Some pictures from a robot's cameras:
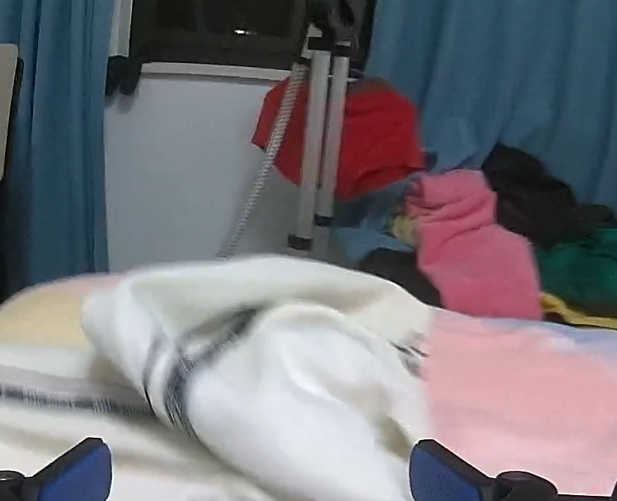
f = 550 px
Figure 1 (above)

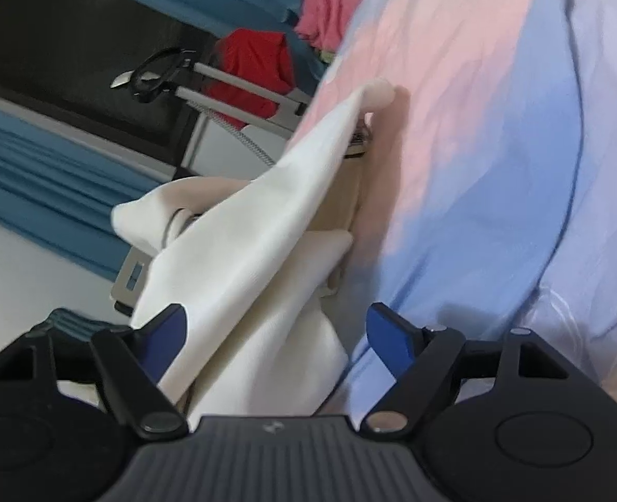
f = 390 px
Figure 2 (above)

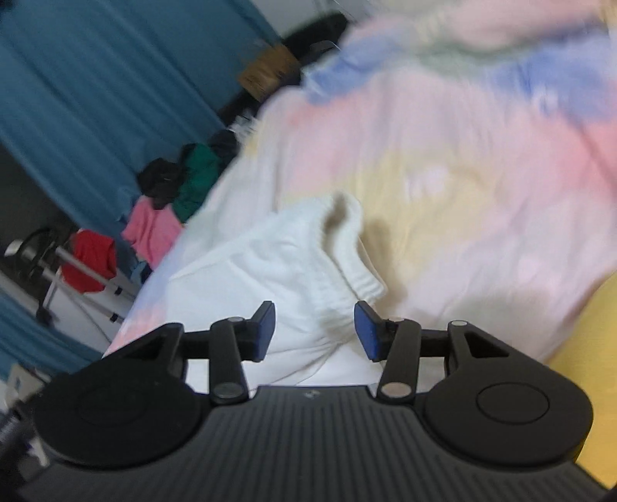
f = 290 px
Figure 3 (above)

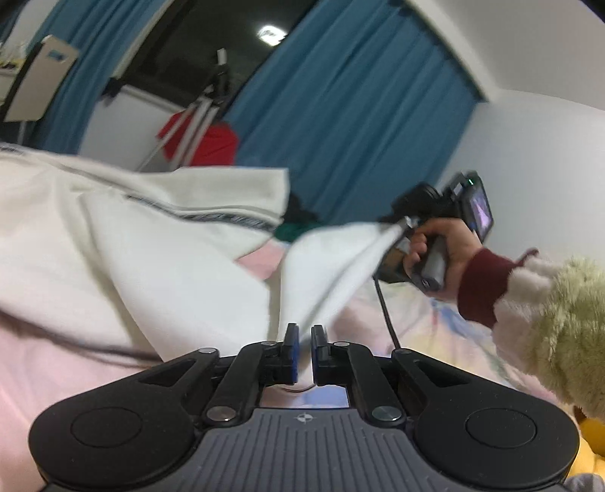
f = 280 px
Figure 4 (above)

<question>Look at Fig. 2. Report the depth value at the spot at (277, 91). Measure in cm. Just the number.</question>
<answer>129</answer>
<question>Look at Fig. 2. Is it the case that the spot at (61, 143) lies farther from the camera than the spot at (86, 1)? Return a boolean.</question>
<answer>true</answer>
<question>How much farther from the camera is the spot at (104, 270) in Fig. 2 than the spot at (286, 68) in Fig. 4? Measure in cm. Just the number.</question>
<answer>64</answer>
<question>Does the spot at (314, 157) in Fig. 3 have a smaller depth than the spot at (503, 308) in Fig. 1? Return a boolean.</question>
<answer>true</answer>
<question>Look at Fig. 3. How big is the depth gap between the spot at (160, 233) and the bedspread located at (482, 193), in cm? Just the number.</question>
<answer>107</answer>
